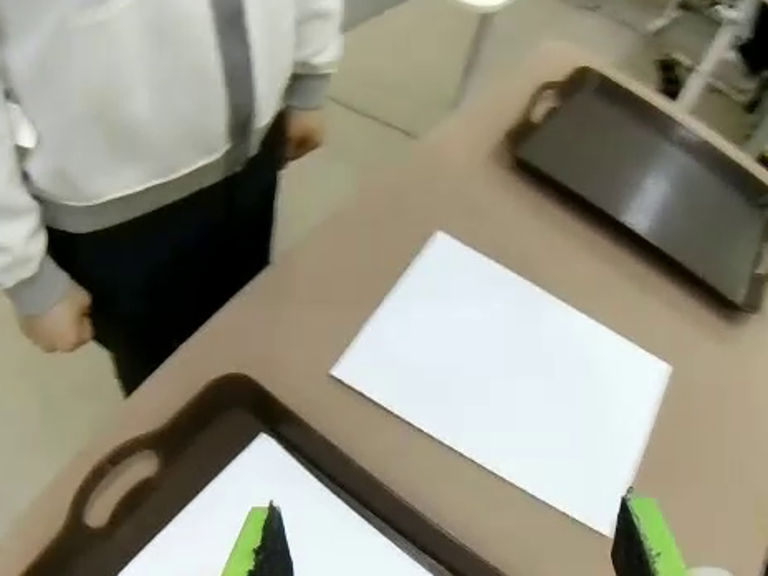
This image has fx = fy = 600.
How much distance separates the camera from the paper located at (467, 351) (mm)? Maybe 580 millimetres.
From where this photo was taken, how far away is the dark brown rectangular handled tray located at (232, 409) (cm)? The depth is 49.1 centimetres.
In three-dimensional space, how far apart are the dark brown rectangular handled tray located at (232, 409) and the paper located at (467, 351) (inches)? approx 9.0 inches
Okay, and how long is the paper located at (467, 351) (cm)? Probably 30.2 centimetres.
